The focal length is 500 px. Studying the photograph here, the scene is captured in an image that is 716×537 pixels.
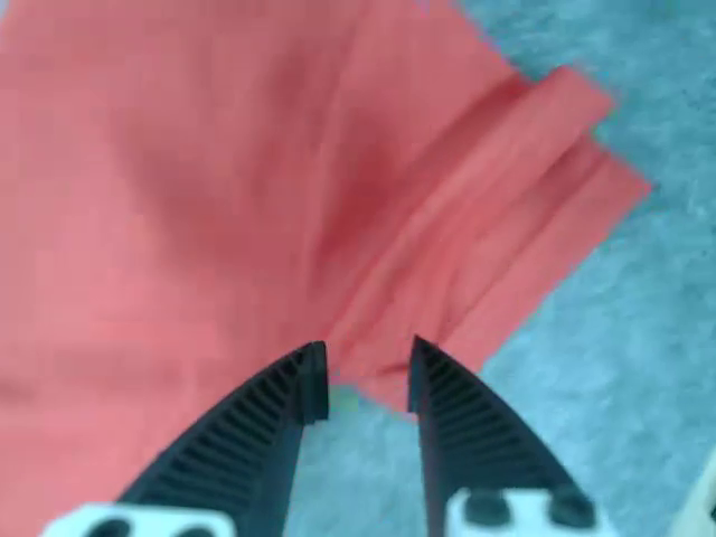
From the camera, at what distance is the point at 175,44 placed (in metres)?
0.177

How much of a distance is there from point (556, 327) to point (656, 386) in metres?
0.039

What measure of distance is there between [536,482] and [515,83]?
13.3 cm

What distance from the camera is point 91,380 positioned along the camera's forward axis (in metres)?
0.194

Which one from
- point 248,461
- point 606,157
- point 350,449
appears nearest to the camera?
point 248,461

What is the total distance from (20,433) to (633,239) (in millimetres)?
238

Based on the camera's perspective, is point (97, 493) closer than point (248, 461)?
No

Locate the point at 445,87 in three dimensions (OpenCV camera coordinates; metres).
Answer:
(0.030, -0.061, 0.171)

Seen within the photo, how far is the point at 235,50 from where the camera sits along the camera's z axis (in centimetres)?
17.6

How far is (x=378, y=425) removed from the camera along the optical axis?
18.6cm

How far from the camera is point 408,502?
18.8 cm

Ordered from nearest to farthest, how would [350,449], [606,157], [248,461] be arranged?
[248,461] < [606,157] < [350,449]

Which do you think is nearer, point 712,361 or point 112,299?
point 712,361

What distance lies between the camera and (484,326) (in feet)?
0.584

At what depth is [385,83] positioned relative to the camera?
0.566 feet

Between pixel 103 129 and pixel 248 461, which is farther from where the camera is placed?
pixel 103 129

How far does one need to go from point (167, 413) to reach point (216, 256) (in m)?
0.063

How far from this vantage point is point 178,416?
0.631ft

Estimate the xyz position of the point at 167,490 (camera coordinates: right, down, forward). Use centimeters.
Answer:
(-3.0, 3.6, 8.2)

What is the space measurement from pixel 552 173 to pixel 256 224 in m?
0.103

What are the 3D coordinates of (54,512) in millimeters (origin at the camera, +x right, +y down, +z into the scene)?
(-121, 97, 202)

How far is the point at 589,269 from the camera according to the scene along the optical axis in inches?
6.71
